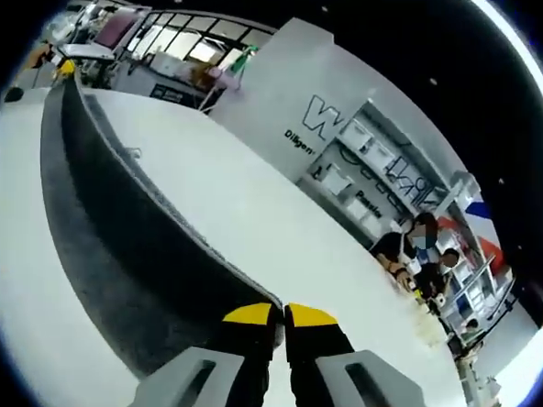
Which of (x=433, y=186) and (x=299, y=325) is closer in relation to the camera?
(x=299, y=325)

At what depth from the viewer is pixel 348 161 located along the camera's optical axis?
2392 mm

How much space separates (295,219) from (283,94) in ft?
7.76

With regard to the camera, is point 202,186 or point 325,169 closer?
point 202,186

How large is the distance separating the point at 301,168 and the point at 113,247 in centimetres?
255.5

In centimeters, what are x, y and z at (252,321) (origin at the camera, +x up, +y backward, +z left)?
(-6.1, -8.7, 1.0)

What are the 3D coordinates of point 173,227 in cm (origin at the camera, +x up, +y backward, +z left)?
(-1.7, -12.6, 7.0)

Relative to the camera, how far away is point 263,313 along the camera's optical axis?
0.09 meters

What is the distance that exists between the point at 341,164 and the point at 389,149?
718 millimetres

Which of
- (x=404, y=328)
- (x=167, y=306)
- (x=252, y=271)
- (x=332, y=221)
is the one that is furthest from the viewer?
(x=332, y=221)

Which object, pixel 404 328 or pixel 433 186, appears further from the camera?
pixel 433 186

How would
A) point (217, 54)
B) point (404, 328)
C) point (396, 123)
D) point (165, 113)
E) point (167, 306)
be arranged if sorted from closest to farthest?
1. point (167, 306)
2. point (404, 328)
3. point (165, 113)
4. point (396, 123)
5. point (217, 54)

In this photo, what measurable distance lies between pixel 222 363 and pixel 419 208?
9.840 ft

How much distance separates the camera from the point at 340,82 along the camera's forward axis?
2173 mm

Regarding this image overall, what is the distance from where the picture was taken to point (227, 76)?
191.9 centimetres

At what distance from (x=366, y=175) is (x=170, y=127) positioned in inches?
95.62

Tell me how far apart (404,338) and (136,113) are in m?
1.13

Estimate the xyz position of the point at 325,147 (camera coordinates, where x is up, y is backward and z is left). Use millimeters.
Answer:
(752, -2426, -703)

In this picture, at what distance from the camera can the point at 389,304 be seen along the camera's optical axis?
0.54 m

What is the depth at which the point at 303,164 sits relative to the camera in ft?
8.41

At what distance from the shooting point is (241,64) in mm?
1979

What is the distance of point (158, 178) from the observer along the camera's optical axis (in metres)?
0.31

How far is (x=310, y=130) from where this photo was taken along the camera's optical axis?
2445 millimetres
